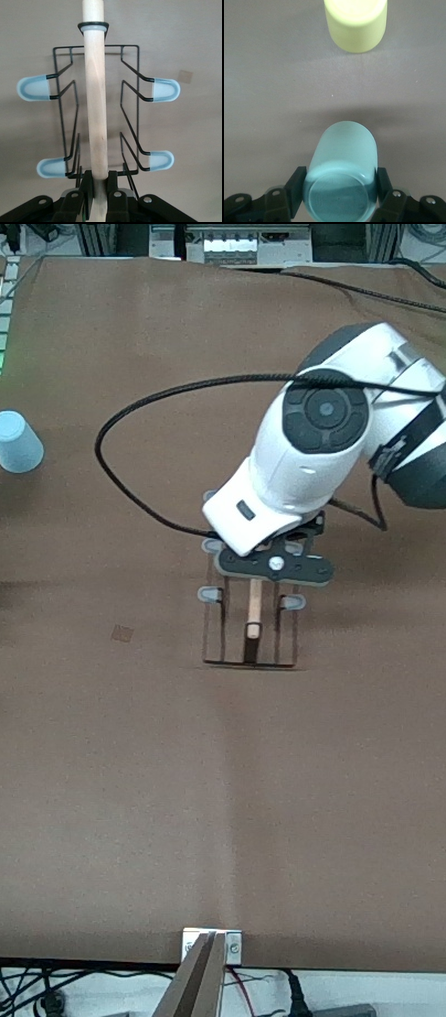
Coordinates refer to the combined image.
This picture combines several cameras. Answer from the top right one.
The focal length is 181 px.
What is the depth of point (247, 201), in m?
0.105
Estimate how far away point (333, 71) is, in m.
0.240
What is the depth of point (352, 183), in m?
0.130
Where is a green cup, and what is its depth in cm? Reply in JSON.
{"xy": [343, 175], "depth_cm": 13.0}
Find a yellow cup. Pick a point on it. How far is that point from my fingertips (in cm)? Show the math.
Where the fingertips would meet: at (342, 176), depth ≈ 16.4 cm
Yellow cup: at (354, 22), depth ≈ 15.8 cm
Ahead = object depth - fingertip depth = 15.8 - 16.4 = -0.6 cm
Right of the fingertips ≈ 1.1 cm
Down from the fingertips ≈ -13.8 cm
Total distance = √(ahead² + right² + down²) = √((-0.6)² + 1.1² + (-13.8)²) = 13.9 cm
